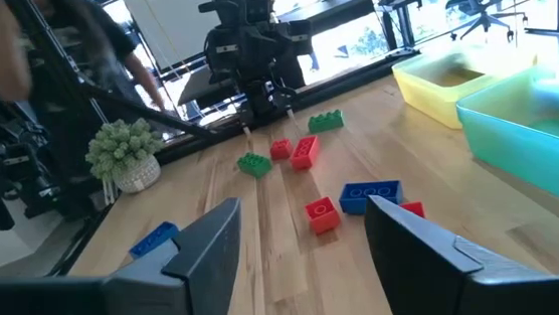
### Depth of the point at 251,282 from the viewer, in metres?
0.342 metres or so.

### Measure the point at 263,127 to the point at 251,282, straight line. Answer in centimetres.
Roughly 45.0 centimetres in a straight line.

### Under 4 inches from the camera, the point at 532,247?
no

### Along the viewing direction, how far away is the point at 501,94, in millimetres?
Somewhere near 385 millimetres.

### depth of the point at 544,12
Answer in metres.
Approximately 2.901 metres.

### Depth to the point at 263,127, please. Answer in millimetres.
It's roughly 745 millimetres from the lens.

